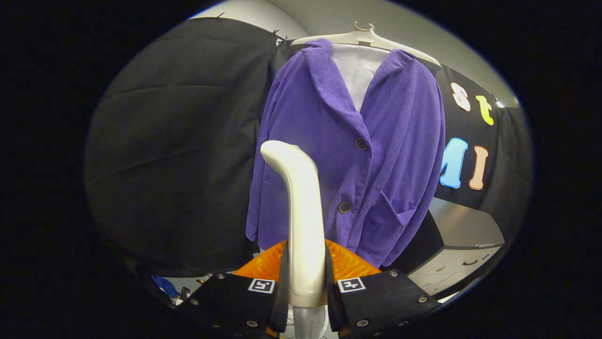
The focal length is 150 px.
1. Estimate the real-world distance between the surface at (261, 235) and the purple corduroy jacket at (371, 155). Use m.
0.319
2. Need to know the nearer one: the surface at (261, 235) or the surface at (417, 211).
surface at (417, 211)
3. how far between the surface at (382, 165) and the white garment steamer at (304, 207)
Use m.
0.169
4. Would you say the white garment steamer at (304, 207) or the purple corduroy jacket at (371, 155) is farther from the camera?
purple corduroy jacket
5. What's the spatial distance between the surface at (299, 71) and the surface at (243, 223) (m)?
0.991
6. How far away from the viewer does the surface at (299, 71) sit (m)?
0.225
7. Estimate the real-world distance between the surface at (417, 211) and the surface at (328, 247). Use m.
0.252
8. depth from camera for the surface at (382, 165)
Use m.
0.228
